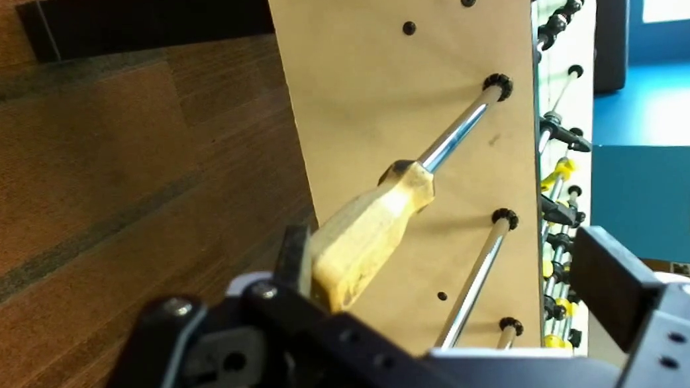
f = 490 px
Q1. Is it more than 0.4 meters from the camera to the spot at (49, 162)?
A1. yep

